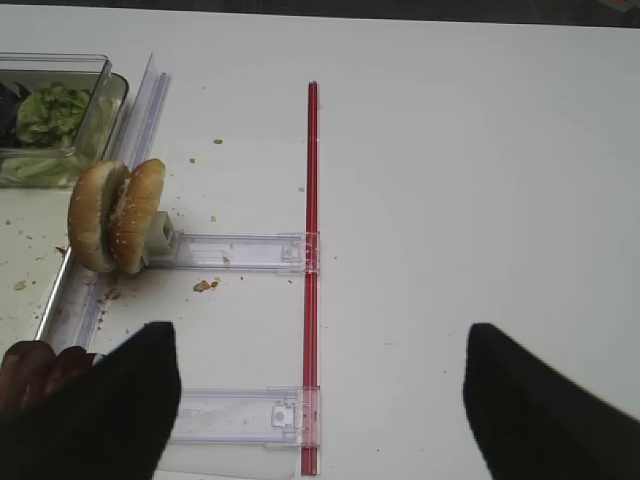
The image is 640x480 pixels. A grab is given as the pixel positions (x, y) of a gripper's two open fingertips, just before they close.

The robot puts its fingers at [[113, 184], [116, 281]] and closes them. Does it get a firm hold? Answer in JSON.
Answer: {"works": false, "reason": "slips"}

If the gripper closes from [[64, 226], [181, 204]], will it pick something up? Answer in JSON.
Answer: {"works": true}

